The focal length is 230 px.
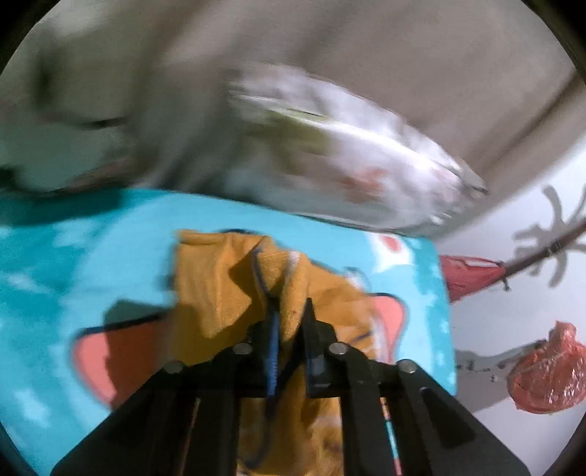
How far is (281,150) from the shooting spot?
0.218m

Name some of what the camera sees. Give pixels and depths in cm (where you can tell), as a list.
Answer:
- orange knit garment (220, 282)
- blurred white crumpled cloth (348, 154): 22.1 cm

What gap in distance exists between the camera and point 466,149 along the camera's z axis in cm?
27.5

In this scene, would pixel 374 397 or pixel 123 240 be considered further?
pixel 123 240

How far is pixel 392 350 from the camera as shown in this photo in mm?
338

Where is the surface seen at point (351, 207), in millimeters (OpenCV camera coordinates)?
(92, -55, 323)

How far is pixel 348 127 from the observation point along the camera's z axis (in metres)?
0.202

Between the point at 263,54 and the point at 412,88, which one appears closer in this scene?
the point at 263,54

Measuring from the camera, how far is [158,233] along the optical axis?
0.754ft

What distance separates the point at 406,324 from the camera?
379mm

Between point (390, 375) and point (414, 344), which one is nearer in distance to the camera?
point (390, 375)

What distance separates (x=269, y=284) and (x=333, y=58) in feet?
0.665

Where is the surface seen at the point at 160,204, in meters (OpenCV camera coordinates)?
(-0.161, -0.051, 0.244)

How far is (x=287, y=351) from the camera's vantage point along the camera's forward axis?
8.8 cm

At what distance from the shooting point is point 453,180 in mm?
306

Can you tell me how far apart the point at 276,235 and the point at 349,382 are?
26.3cm

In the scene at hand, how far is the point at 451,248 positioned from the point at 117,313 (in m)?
1.008

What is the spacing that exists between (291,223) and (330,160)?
0.130m
